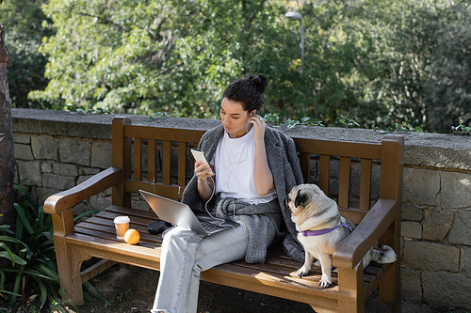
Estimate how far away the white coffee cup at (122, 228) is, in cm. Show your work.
Edge pixels: (122, 215), (122, 239)
Physical size ~ 14.4 cm
Size in the image = 239 - 215 = 24 px
Focal length ~ 440 px
Distance from the camera = focal length * physical size / size in the image = 440 * 14.4 / 24 = 264.0 cm
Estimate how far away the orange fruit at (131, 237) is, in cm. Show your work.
Edge pixels: (123, 237), (140, 237)
Physical size ~ 9.8 cm
Size in the image = 140 - 123 = 17 px
Distance from the camera = focal length * physical size / size in the image = 440 * 9.8 / 17 = 253.6 cm
